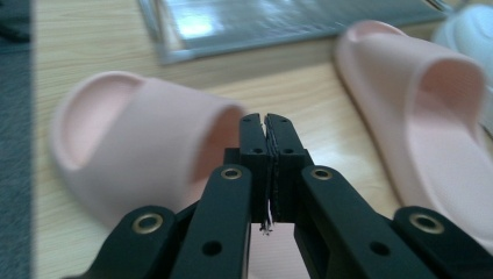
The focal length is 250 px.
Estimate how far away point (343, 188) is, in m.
0.071
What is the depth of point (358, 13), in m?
0.377
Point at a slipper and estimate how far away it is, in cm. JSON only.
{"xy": [399, 97], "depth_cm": 22.4}
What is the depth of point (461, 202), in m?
0.196
